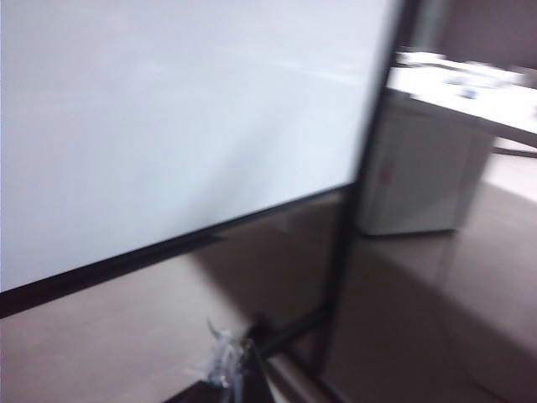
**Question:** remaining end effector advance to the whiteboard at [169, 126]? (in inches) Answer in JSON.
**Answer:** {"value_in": 14.7}

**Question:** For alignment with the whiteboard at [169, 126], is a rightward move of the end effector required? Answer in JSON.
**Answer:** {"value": false}

